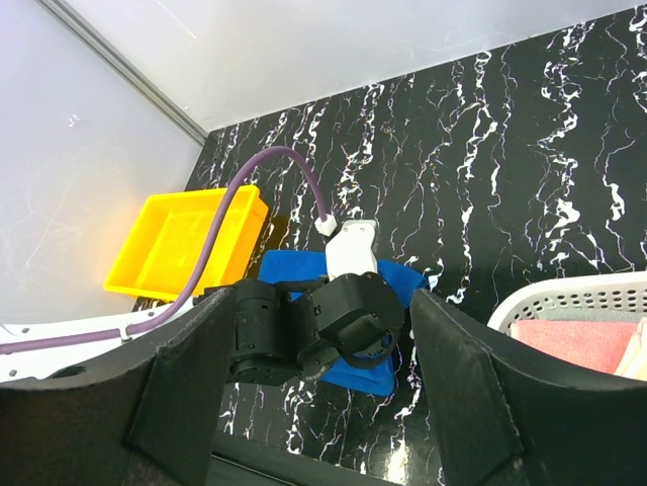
The depth of the spot at pixel (98,265) is 87.8 cm.
The camera depth at the spot at pixel (387,238) is 62.2 cm.
Measured from the camera, the farther of the spot at pixel (288,372) and the spot at pixel (362,236) is the spot at pixel (362,236).
From where the picture was taken, the spot at pixel (332,299) is about 32.4 cm away.
In this image, the depth of the spot at pixel (364,130) is roughly 77.0 cm.
The spot at pixel (500,425) sits 7.4 cm from the camera.
